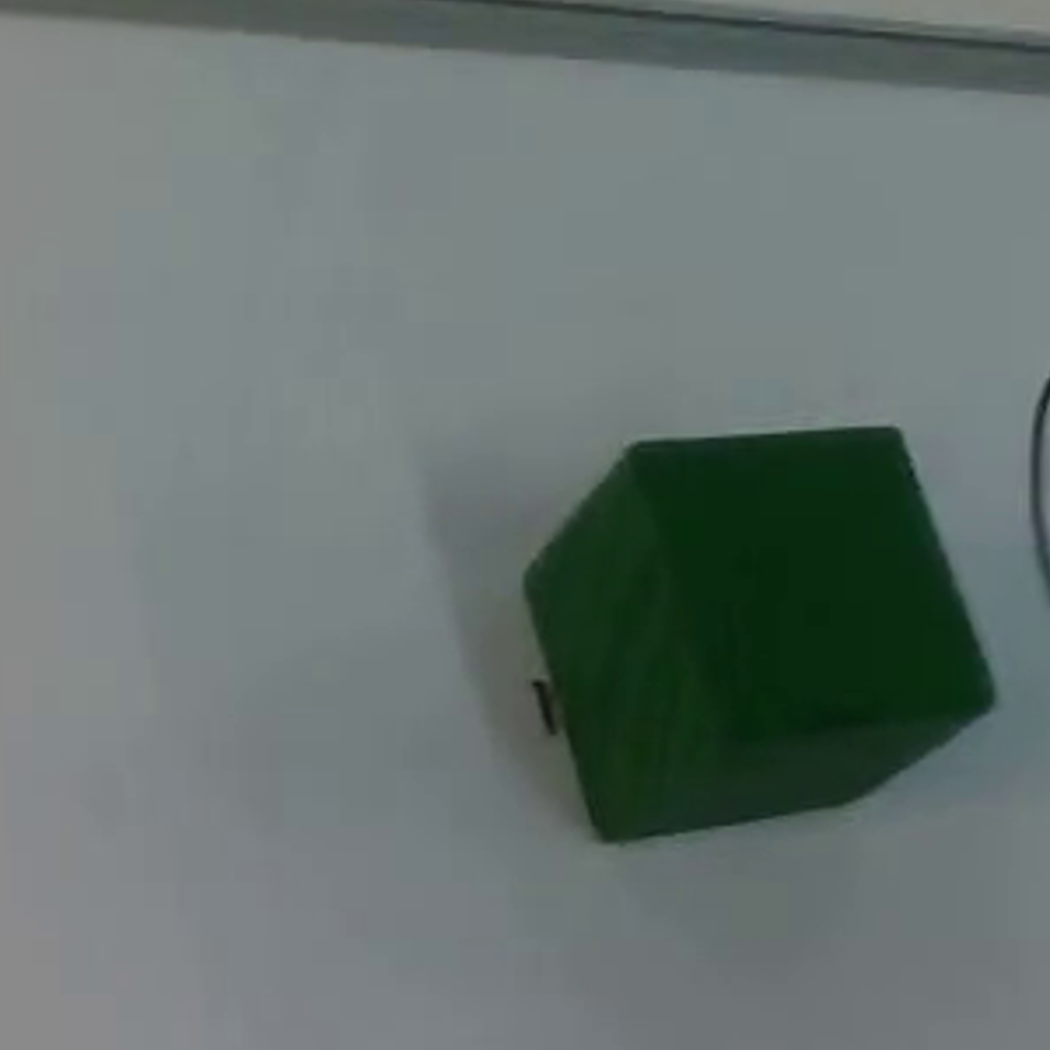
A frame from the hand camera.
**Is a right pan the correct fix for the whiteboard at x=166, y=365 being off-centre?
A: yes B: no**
B

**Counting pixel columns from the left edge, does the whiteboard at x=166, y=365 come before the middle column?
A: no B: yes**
B

